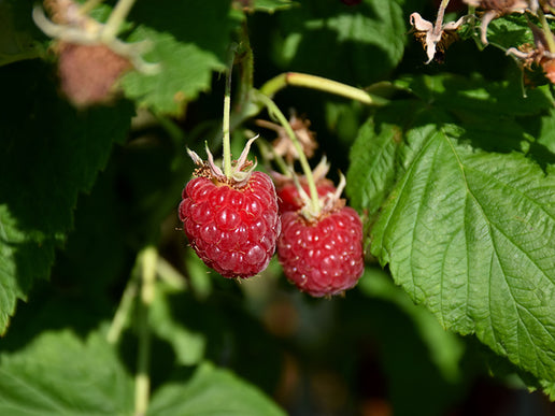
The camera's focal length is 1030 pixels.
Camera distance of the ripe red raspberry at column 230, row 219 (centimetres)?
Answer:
Approx. 20.5 centimetres
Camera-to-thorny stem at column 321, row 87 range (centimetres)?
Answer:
Approx. 23.0 centimetres
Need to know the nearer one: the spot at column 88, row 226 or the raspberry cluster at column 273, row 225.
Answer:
The raspberry cluster at column 273, row 225
